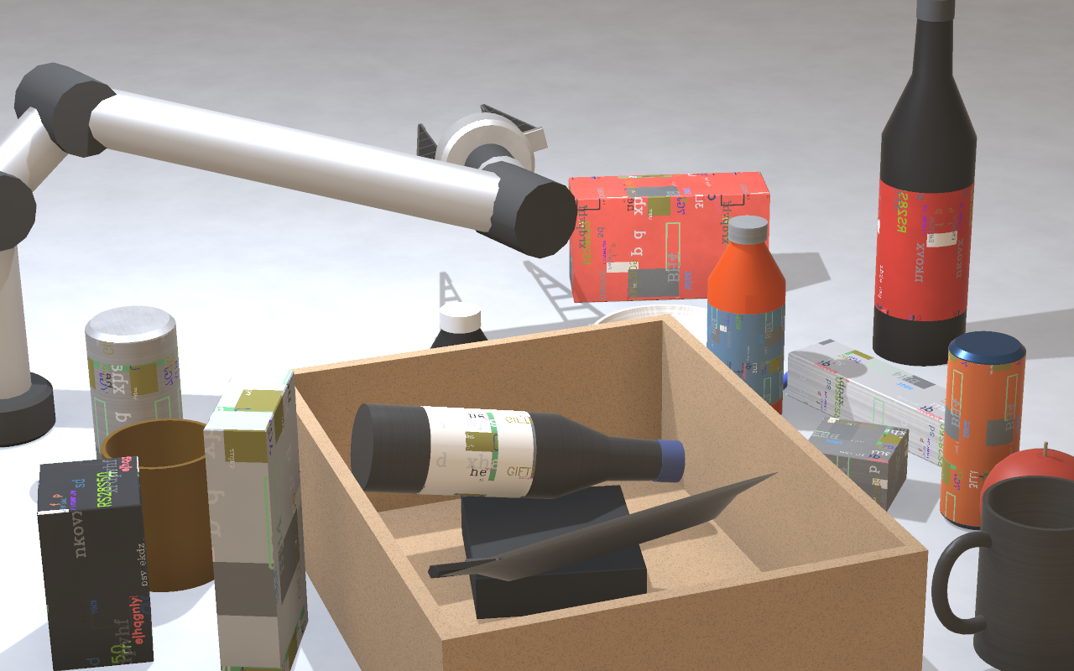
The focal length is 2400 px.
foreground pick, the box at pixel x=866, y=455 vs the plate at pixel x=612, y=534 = the plate
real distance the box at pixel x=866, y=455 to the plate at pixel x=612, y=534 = 35 centimeters
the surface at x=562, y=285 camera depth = 215 centimeters
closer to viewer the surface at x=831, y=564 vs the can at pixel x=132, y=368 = the surface at x=831, y=564
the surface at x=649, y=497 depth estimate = 175 centimeters
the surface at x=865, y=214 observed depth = 231 centimeters
